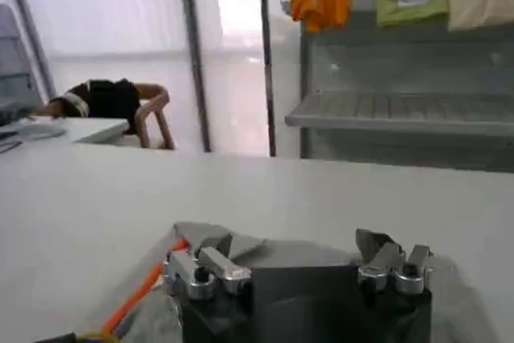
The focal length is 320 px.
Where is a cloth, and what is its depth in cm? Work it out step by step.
Position in the image: (404, 5)
Opposite edges: (377, 8), (447, 8)
Span in the image = 447 - 377 = 70 px
Physical span ~ 18.8 cm
Depth = focal length * physical span / span in the image = 320 * 18.8 / 70 = 85.9 cm
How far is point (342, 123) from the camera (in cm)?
106.8
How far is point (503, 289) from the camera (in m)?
0.281
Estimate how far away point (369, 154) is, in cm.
146.6
